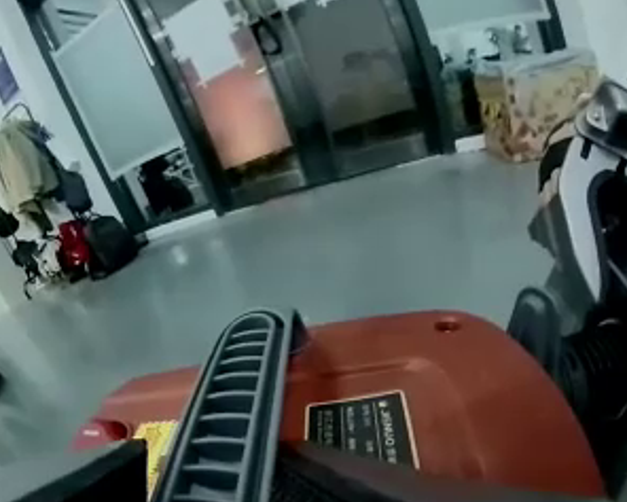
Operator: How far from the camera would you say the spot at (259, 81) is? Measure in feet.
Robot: 7.0
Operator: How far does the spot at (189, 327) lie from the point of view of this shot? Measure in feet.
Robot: 3.6
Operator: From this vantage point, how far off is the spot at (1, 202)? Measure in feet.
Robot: 5.9
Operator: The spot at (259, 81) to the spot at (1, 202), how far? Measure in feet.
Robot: 7.6
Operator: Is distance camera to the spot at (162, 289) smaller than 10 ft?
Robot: yes
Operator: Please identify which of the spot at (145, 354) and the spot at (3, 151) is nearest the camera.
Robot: spot at (145, 354)
